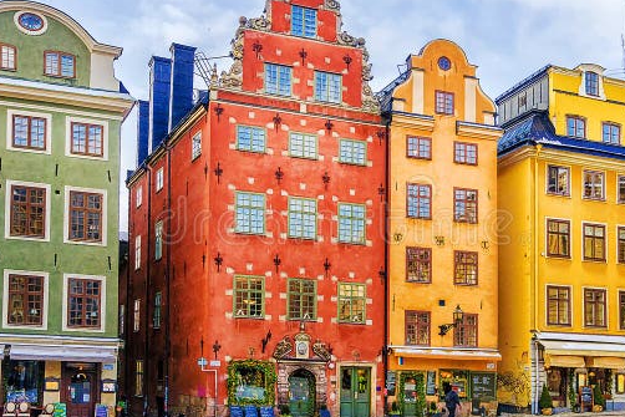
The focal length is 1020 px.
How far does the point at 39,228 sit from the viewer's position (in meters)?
38.9

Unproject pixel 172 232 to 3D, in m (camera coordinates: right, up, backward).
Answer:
(-6.24, -1.05, -45.58)

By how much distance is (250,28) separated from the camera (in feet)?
135

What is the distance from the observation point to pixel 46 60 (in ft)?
130

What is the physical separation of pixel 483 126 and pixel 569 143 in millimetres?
4697

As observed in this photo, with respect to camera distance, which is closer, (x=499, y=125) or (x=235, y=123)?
(x=235, y=123)

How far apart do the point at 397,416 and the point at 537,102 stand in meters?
17.3

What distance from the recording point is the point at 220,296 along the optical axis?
39.7 meters

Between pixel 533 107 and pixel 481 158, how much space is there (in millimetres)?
5578

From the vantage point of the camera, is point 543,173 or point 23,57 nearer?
point 23,57

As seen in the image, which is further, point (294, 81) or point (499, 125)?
point (499, 125)

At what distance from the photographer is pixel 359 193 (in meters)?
42.9

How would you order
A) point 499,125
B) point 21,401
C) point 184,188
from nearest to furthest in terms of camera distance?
1. point 21,401
2. point 184,188
3. point 499,125

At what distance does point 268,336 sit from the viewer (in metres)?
40.3

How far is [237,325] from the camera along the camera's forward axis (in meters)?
39.8

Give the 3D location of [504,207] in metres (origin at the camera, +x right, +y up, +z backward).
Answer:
(9.08, 0.06, -47.78)

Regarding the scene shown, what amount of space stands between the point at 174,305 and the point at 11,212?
8892mm

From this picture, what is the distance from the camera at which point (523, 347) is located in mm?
45176

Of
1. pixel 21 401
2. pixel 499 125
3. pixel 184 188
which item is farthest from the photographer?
pixel 499 125

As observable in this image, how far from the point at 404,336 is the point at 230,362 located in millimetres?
7792

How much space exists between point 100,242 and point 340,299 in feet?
32.6

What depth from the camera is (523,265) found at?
45831mm

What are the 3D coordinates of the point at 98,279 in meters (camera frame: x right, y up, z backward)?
(-8.23, -2.74, -39.51)
